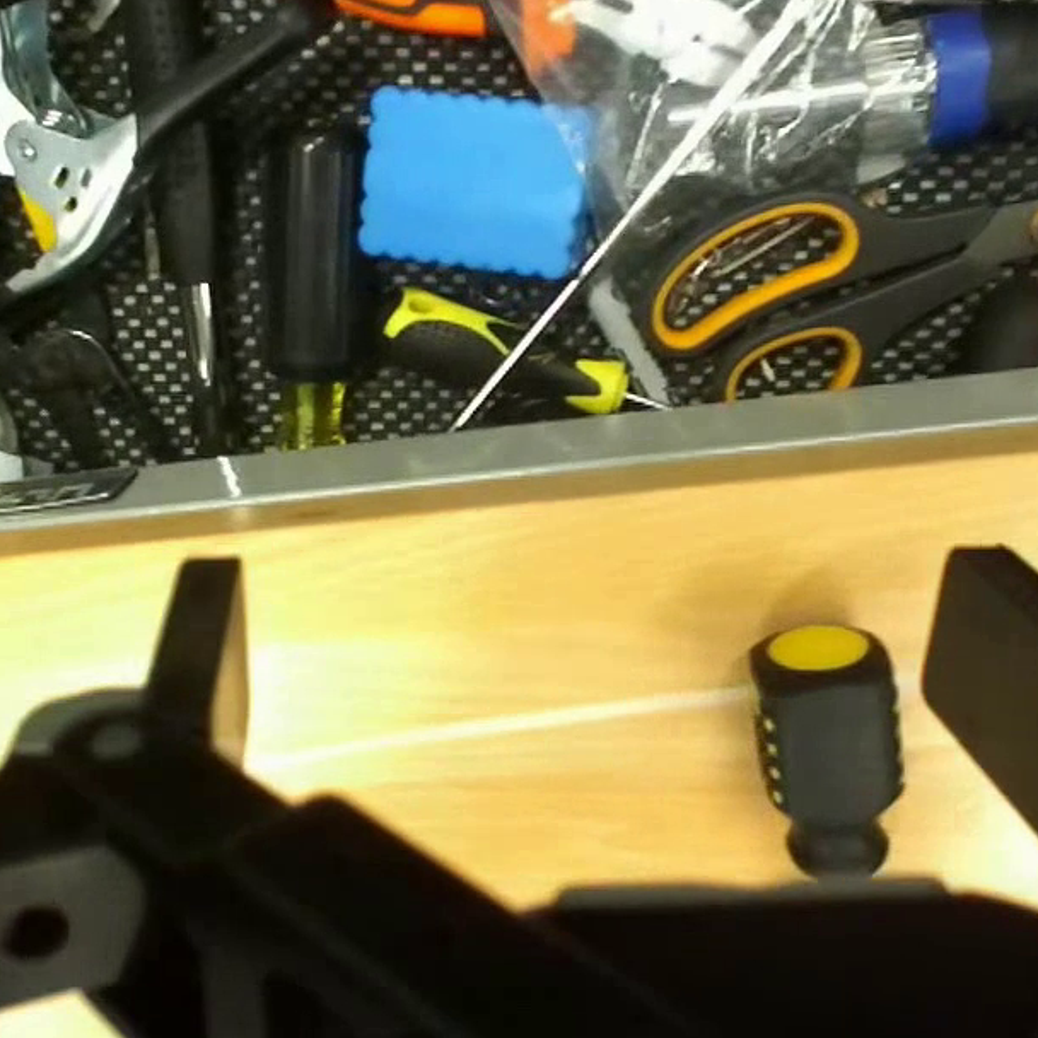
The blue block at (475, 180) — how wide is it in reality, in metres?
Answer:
I'd put it at 0.064 metres.
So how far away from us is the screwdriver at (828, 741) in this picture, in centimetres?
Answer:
28.5 centimetres or so.
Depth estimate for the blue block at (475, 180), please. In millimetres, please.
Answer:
Looks like 367 millimetres.
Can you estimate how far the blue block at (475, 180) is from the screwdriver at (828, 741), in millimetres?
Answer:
About 190 millimetres.
